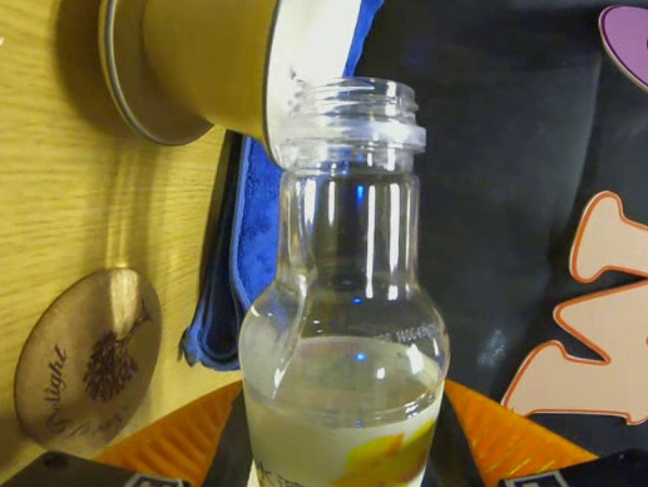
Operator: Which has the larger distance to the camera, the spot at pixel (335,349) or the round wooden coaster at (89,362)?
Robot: round wooden coaster at (89,362)
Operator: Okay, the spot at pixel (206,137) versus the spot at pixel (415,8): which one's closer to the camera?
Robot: spot at pixel (206,137)
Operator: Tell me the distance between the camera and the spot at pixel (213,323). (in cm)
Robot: 25.5
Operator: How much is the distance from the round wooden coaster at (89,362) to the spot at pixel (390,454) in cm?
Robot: 13.0
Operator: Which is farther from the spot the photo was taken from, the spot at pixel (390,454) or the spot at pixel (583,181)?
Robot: spot at pixel (583,181)
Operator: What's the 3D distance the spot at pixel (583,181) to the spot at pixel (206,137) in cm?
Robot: 45.8
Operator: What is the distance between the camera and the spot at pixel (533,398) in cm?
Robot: 47.7
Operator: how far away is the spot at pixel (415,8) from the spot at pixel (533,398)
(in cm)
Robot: 64.4
